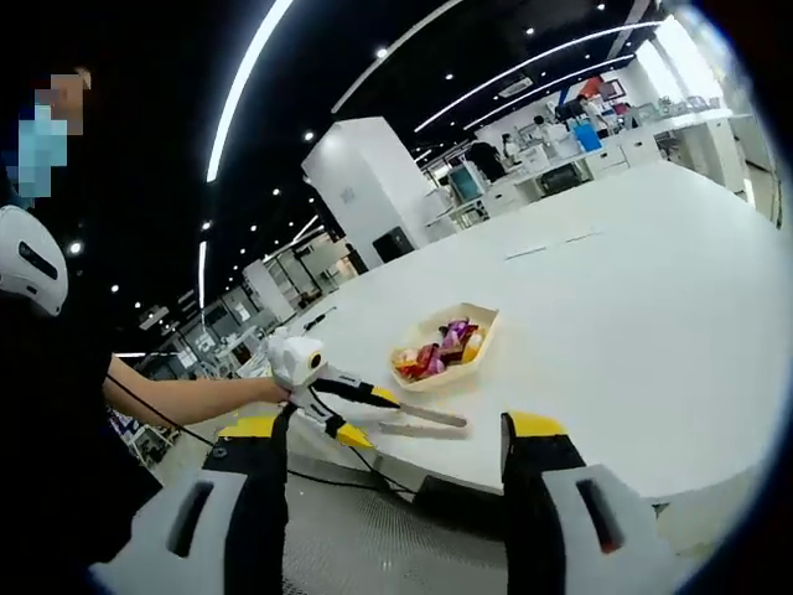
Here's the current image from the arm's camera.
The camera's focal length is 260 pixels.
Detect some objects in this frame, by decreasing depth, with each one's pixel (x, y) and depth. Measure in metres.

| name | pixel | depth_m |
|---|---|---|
| black office chair | [565, 177] | 2.512 |
| computer monitor | [461, 177] | 2.455 |
| blue bin | [585, 133] | 1.486 |
| wrapped candy | [404, 361] | 0.433 |
| wrapped candy | [459, 326] | 0.424 |
| wrapped candy | [473, 345] | 0.361 |

